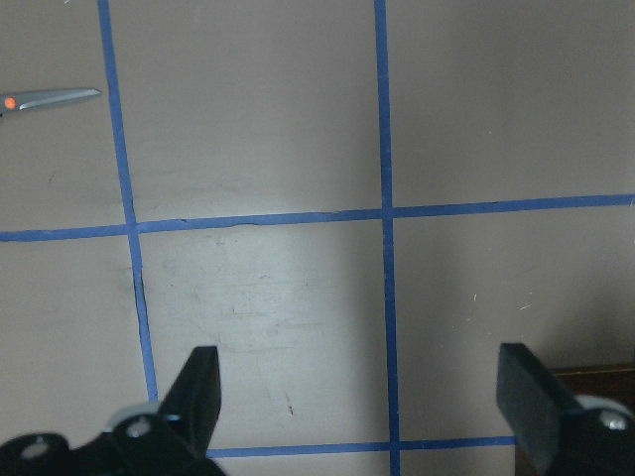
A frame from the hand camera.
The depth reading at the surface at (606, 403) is forty-three centimetres.
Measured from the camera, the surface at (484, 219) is forty-three centimetres away.
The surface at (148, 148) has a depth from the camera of forty-two centimetres.
